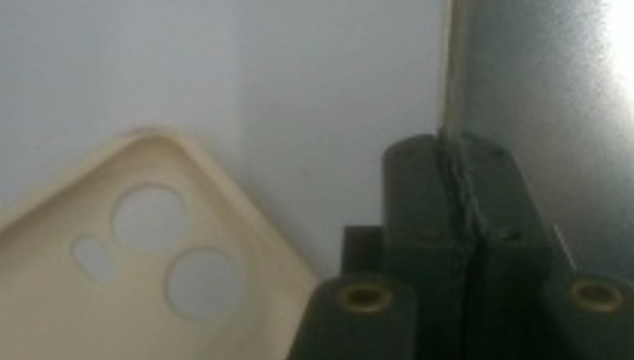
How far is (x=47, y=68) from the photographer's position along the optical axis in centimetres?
17.9

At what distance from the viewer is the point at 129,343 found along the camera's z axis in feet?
0.52

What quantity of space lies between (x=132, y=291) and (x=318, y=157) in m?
0.06

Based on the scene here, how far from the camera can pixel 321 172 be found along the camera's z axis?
17.9cm

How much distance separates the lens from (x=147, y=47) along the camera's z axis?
7.25 inches

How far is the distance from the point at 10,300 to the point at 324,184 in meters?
0.08

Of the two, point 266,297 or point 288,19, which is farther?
point 288,19

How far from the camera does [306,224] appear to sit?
17.4 centimetres

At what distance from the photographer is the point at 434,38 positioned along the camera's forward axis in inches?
7.76

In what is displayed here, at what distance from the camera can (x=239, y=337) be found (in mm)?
162

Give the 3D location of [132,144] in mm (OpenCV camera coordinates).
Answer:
(-45, -9, 171)

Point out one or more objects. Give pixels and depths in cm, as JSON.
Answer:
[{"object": "cream phone case", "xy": [44, 331], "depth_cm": 15.8}]

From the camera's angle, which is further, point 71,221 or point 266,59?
point 266,59

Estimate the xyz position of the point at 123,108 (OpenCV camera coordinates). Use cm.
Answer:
(-5.0, -1.9, 17.8)

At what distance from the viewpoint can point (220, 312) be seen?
0.538ft

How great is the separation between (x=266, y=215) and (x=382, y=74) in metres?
0.05

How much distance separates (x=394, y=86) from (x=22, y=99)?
0.322 feet
